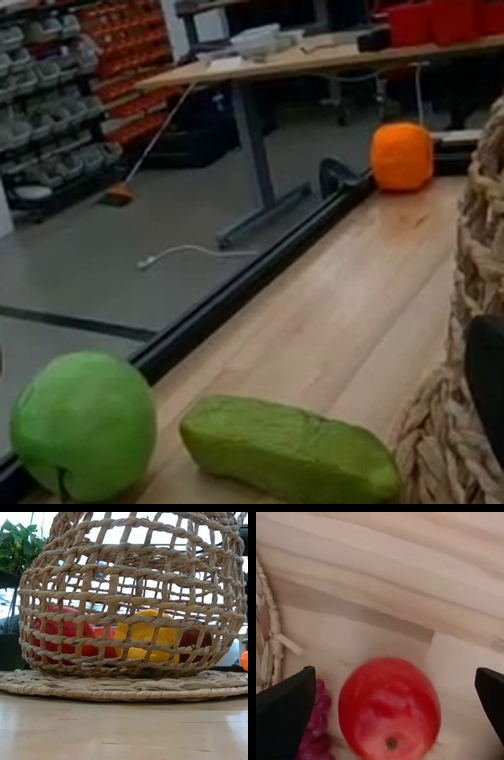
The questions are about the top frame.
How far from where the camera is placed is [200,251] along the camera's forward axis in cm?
302.5

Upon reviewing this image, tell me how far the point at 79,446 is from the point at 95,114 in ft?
13.67

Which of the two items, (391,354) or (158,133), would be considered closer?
(391,354)

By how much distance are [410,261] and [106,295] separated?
7.445 ft

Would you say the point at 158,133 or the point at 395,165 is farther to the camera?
the point at 158,133

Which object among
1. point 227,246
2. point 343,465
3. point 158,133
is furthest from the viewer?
point 158,133

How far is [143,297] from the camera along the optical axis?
8.719 ft

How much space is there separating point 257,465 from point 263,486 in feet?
0.05

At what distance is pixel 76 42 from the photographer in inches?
165.77

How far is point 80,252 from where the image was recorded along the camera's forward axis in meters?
3.29

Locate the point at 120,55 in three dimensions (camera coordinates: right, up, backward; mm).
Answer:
(-894, 1330, -4503)

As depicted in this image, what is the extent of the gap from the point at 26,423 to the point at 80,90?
4.19 m

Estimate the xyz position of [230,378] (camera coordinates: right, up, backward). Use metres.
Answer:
(-0.017, -0.089, -0.479)

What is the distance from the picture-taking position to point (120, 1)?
450.5 centimetres

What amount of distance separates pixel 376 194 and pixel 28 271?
8.857 feet

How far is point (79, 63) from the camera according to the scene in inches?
165.24

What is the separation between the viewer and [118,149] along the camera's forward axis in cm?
444.7

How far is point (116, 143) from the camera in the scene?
4.45 m

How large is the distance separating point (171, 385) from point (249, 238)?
8.431ft

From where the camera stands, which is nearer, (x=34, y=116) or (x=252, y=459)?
(x=252, y=459)

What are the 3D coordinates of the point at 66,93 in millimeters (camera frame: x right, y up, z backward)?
(-1187, 1010, -4208)

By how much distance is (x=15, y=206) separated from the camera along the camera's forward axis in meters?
4.01

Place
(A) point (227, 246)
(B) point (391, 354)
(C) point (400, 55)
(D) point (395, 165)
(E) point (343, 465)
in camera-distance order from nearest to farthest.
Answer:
(E) point (343, 465) → (B) point (391, 354) → (D) point (395, 165) → (C) point (400, 55) → (A) point (227, 246)
